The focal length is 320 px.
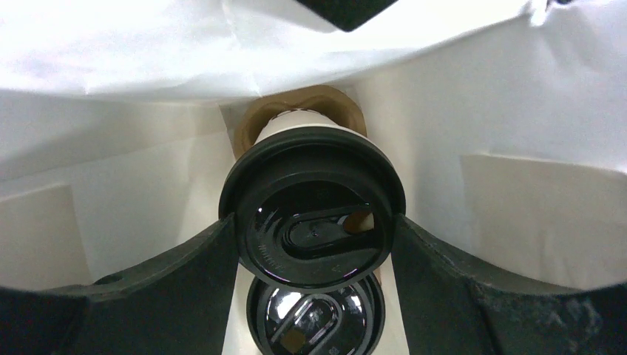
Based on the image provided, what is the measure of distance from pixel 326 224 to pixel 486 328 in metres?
0.09

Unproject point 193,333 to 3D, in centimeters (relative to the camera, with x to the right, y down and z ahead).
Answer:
(-3.5, 4.4, 9.1)

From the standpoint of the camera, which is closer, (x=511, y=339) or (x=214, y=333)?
(x=511, y=339)

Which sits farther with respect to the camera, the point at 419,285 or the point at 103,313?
the point at 419,285

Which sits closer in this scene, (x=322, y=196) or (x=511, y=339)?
(x=511, y=339)

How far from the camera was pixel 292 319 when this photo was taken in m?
0.19

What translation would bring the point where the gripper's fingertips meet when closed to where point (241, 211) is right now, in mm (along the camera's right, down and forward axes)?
(-30, -6, -16)

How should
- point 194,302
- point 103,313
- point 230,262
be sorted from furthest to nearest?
point 230,262, point 194,302, point 103,313

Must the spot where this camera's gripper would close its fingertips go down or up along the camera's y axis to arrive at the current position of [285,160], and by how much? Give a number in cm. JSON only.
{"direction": "up", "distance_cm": 2.7}

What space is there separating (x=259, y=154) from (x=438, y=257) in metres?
0.08

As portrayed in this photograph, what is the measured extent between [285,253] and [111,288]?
8.3 cm

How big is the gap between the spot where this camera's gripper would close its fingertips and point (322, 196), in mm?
17

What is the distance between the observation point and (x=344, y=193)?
137 millimetres

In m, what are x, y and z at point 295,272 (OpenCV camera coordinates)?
(-0.010, 0.042, 0.147)

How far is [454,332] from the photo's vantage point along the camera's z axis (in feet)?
0.26

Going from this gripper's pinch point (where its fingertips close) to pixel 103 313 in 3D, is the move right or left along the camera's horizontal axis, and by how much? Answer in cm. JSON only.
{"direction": "left", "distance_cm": 3.5}

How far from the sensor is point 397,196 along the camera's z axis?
0.14 metres

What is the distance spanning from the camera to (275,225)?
0.14 metres

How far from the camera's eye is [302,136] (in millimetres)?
135

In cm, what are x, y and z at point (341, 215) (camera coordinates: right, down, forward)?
(1.1, 1.5, 14.1)

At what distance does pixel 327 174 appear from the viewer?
0.13 metres

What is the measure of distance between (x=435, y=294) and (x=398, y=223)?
1.70 inches

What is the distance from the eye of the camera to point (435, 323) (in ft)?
0.30

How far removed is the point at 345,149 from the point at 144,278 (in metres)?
0.09

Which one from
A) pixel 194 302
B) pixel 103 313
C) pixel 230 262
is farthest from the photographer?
pixel 230 262

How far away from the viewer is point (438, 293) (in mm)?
88
